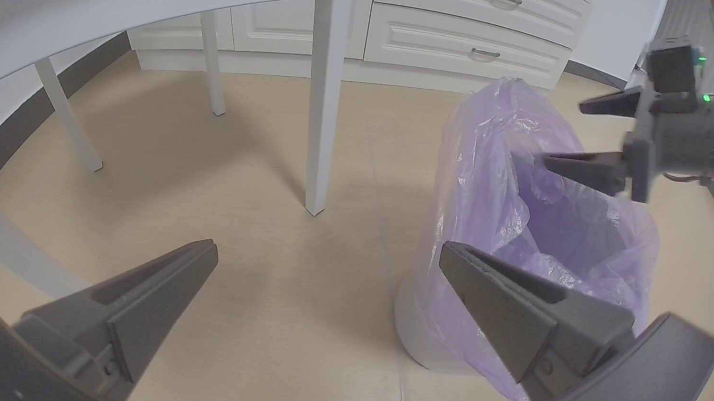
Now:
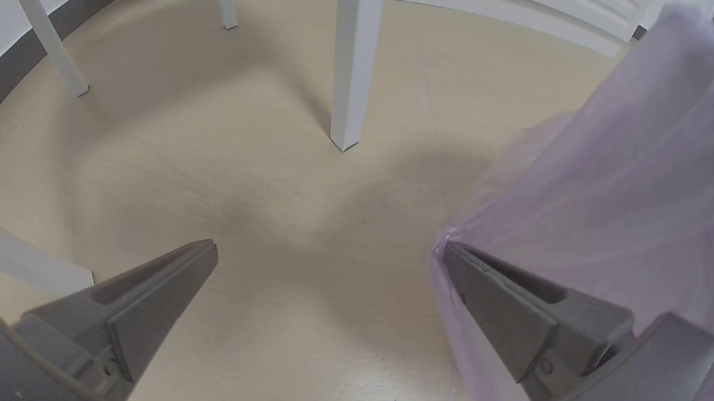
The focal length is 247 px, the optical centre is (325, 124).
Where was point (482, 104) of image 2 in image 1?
[413, 171]
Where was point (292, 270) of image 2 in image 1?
[289, 295]
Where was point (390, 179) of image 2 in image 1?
[346, 232]
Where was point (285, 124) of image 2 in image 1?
[273, 199]
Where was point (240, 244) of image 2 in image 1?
[253, 282]
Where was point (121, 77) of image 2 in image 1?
[132, 157]
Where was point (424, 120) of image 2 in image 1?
[369, 189]
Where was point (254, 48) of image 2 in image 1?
[242, 135]
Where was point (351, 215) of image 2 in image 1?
[323, 258]
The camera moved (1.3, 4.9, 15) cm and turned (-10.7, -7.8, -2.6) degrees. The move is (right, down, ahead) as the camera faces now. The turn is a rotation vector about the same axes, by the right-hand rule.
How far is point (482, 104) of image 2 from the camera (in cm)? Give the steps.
In image 1: (413, 171)
Lens distortion: too large to triangulate
Depth by eye: about 34.6 cm
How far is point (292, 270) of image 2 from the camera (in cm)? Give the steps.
In image 1: (289, 295)
Lens distortion: too large to triangulate
Depth by eye: about 20.0 cm
